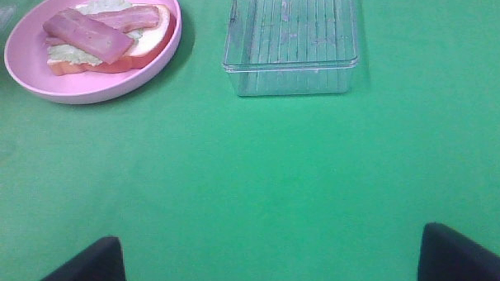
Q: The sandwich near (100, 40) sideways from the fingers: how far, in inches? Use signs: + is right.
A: -7.0
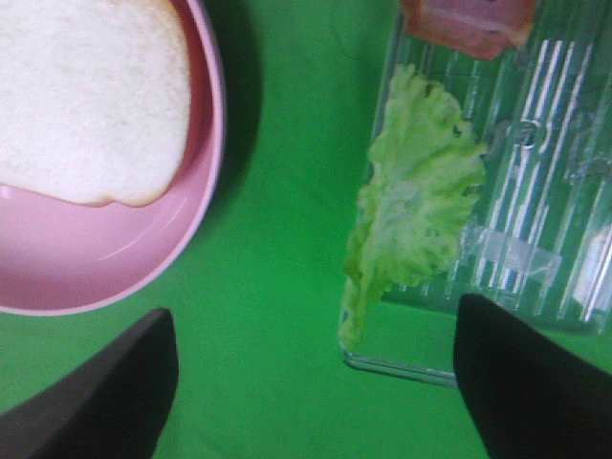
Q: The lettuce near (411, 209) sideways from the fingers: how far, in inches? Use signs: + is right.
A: 2.0
